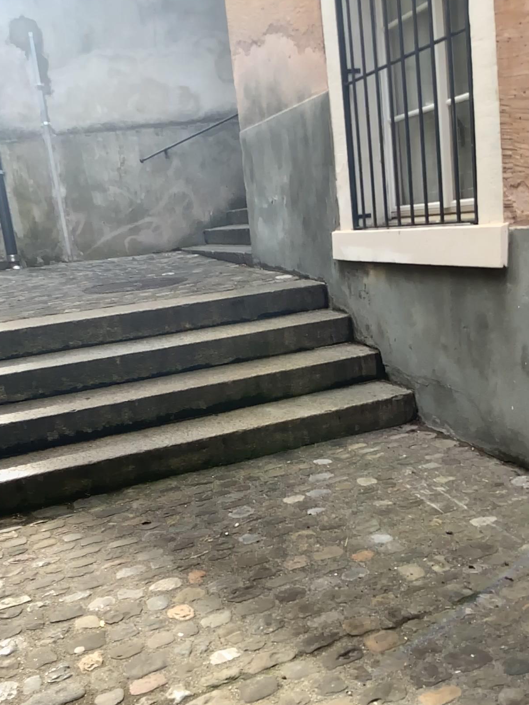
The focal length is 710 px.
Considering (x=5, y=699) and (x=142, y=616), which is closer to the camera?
(x=5, y=699)

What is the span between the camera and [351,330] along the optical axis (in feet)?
13.0

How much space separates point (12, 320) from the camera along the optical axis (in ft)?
12.6

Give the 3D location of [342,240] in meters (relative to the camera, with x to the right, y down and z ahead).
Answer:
(0.40, -0.57, 3.61)

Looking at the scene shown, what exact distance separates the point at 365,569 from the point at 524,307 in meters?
1.11

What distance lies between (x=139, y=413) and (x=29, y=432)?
49 cm

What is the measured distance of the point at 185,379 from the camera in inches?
139

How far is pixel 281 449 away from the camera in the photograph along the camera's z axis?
321cm

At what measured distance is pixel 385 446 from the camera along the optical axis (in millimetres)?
3124

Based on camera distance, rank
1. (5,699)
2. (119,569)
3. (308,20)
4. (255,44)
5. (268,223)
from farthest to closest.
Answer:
(268,223) → (255,44) → (308,20) → (119,569) → (5,699)

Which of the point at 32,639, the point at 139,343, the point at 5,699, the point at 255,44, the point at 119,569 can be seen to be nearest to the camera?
the point at 5,699

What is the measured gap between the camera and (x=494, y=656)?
64.4 inches

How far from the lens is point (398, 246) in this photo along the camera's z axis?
3142 mm

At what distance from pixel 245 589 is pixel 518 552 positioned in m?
0.82

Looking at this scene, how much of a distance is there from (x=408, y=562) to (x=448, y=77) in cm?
211

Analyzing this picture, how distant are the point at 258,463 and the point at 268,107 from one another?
249cm

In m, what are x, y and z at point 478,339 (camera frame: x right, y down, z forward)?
(0.86, -0.05, 2.83)

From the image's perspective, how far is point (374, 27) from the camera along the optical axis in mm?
3583

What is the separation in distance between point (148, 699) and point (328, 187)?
2.92 m

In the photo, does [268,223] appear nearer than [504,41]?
No

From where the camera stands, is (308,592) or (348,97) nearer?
(308,592)

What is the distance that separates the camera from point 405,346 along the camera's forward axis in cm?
346

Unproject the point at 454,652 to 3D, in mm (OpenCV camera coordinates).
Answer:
(453, 714, 1664)
